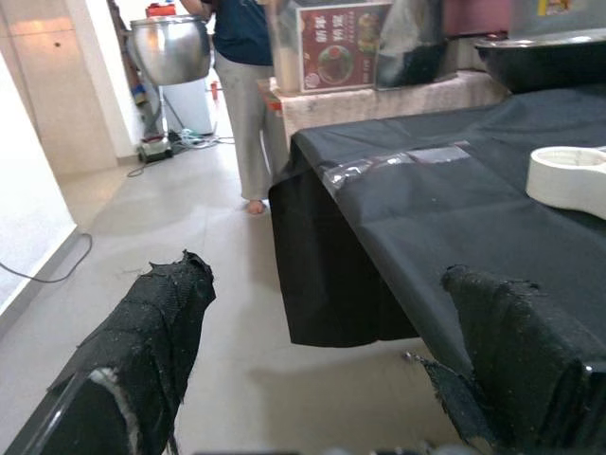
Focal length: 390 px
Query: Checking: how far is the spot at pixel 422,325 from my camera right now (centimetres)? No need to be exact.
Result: 22cm
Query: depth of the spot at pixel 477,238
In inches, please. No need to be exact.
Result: 11in
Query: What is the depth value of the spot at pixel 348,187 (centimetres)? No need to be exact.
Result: 39cm
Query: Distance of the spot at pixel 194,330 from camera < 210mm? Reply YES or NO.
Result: YES
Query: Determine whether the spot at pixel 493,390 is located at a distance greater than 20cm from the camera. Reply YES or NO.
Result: NO
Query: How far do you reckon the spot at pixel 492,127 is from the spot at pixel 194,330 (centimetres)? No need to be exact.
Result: 54cm
